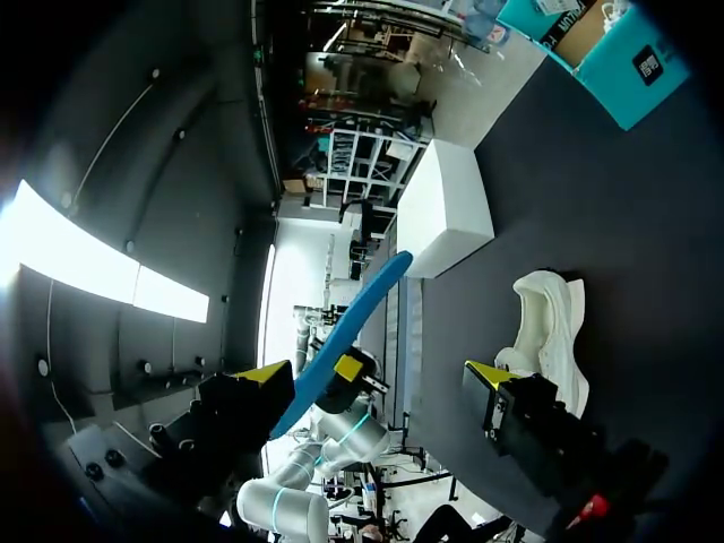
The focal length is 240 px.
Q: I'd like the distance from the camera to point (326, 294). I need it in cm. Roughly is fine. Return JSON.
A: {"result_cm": 400}
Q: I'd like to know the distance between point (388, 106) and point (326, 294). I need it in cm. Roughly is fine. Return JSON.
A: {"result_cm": 325}
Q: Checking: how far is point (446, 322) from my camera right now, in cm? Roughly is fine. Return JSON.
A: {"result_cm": 74}
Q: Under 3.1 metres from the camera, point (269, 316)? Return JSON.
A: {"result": false}
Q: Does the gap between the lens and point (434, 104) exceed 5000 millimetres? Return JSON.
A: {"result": false}
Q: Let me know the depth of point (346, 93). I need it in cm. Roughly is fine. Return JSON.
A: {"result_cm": 285}
